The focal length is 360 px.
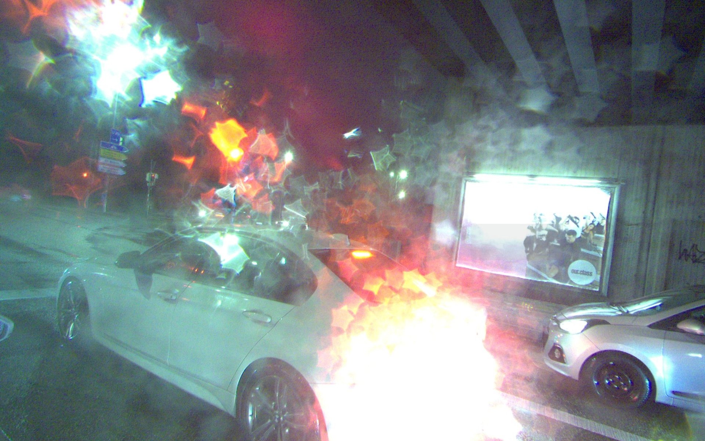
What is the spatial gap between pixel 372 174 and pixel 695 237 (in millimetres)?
30119

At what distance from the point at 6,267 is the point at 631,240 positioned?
43.8ft

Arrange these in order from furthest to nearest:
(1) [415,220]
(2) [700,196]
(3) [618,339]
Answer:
(1) [415,220]
(2) [700,196]
(3) [618,339]

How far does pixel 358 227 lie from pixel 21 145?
5691 cm

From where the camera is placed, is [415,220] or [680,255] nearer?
[680,255]

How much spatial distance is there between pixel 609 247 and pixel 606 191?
1.34 metres

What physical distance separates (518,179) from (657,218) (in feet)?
10.6

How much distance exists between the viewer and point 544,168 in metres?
9.92

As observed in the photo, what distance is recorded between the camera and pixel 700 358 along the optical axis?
360cm

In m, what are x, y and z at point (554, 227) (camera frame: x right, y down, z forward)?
(5.33, -0.08, 9.64)

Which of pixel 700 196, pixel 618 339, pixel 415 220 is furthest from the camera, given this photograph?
pixel 415 220

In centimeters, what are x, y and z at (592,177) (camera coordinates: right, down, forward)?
(616, -132, 938)

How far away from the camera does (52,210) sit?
21.6m

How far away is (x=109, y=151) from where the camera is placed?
2428cm

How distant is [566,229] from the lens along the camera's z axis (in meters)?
9.51

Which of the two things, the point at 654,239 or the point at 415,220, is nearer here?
the point at 654,239

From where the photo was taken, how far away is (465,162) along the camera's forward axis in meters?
11.0

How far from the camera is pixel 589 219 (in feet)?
30.4

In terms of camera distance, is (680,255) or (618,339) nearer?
(618,339)

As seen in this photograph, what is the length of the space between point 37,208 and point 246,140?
140 feet

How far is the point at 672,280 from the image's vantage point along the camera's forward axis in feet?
27.8

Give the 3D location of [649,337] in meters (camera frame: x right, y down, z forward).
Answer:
(3.12, 1.09, 3.82)

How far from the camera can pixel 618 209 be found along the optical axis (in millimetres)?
8961
